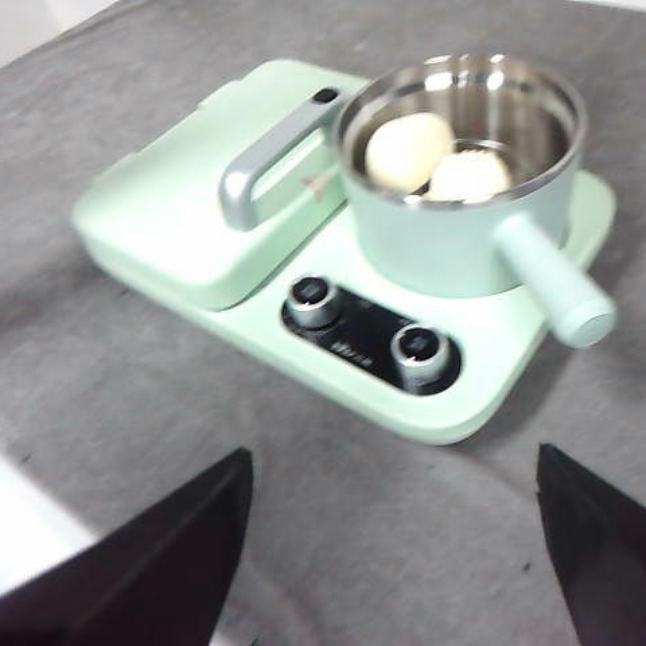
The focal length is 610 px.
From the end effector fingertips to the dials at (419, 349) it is 23.9 cm.
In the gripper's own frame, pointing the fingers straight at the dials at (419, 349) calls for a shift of 1.6 cm right and 7.4 cm down.
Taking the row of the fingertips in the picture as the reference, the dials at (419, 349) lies above it.
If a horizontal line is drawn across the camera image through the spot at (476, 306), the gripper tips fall below it.
